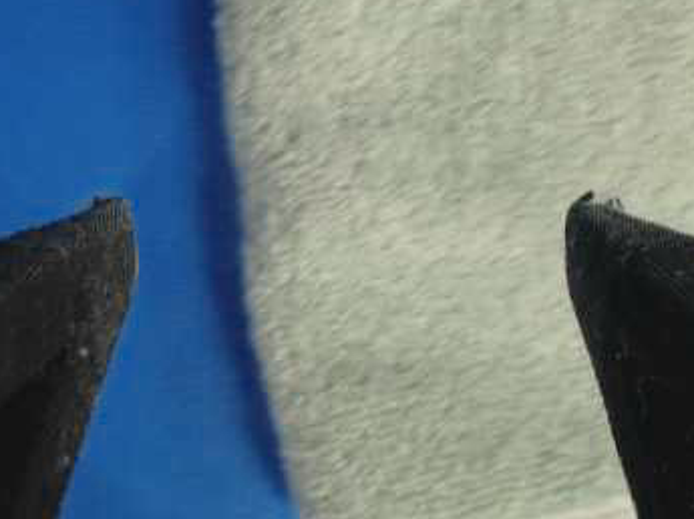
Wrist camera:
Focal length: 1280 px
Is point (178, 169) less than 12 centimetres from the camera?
no
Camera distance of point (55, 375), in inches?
~5.6 inches
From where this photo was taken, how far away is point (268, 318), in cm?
~24.0 centimetres
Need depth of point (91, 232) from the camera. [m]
~0.147 metres
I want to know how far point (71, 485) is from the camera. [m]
~0.260 metres
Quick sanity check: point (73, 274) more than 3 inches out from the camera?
yes
